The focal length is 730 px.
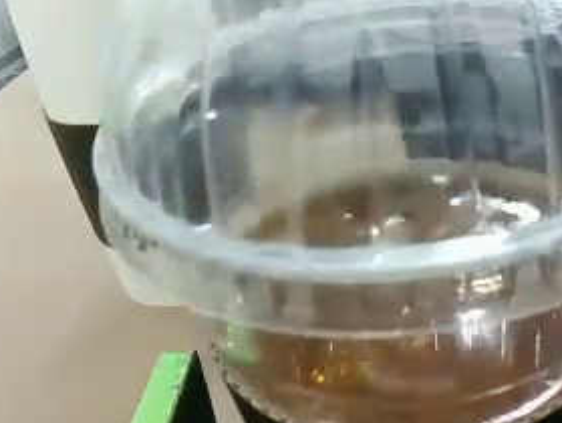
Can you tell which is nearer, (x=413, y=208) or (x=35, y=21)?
(x=413, y=208)

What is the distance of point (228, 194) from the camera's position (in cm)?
8.0

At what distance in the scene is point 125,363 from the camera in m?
0.287

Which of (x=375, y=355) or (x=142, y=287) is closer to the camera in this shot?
(x=375, y=355)

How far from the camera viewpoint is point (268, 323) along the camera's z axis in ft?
0.258

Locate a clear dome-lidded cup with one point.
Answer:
(411, 264)

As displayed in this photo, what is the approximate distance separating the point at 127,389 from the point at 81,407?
20 mm

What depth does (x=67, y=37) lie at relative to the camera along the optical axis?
23.9 cm

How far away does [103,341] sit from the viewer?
0.302 metres

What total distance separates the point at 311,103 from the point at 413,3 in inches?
0.59

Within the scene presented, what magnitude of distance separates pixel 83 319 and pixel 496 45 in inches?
10.90

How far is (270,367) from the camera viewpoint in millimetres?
96

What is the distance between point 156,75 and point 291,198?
0.076 ft

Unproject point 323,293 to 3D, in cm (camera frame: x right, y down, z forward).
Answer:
(0.4, 0.8, 7.5)

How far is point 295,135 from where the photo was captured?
0.077m

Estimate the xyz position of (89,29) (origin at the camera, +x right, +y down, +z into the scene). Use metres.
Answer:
(-0.066, -0.060, 0.237)

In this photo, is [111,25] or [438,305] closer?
[438,305]

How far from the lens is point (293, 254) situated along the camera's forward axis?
0.076 m
